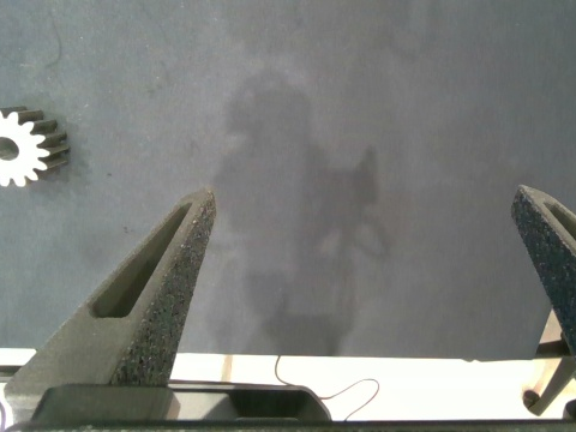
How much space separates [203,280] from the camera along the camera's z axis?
34.1 cm

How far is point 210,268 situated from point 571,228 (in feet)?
0.929

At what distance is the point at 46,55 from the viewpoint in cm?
28.3

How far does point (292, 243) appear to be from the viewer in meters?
0.335

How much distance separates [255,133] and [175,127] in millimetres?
59

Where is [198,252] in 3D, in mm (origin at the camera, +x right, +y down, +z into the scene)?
(-26, 11, 119)

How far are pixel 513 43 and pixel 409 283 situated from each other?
22.1 cm

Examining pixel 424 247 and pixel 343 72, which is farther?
pixel 424 247

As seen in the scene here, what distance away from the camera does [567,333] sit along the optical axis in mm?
90

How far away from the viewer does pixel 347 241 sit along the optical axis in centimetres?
33.8

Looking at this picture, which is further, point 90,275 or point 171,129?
point 90,275

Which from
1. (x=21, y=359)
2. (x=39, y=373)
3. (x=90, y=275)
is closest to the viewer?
(x=39, y=373)

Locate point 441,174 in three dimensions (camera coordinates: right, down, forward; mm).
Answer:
(132, -36, 323)

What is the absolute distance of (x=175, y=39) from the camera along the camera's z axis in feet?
0.928

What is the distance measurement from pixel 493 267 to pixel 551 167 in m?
0.105

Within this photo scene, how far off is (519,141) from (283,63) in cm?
20.9

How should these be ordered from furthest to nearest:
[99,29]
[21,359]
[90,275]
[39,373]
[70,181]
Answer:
[21,359] > [90,275] > [70,181] > [99,29] > [39,373]

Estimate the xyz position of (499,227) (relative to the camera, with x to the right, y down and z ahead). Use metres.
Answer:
(0.196, 0.011, 0.341)

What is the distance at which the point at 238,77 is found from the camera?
0.293 m

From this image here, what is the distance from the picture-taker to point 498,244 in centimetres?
34.6

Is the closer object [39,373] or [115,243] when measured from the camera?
[39,373]

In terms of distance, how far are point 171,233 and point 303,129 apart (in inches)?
8.55

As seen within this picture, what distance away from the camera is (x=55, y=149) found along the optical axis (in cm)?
28.8
